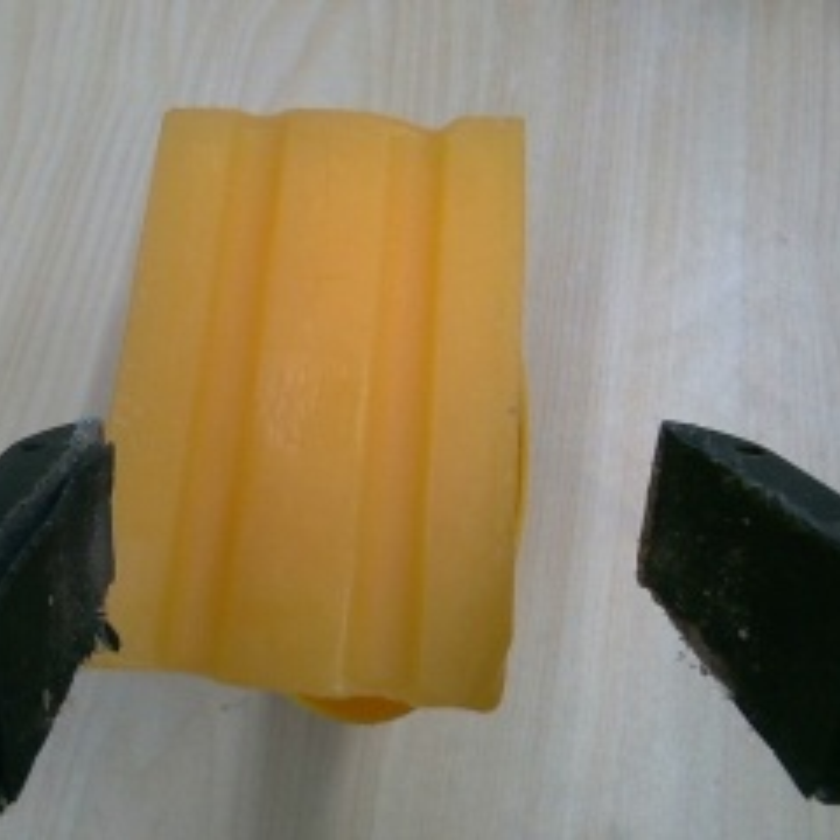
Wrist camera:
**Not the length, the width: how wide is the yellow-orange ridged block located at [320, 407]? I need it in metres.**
About 0.070 metres

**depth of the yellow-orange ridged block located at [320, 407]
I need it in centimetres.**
About 12.8 centimetres

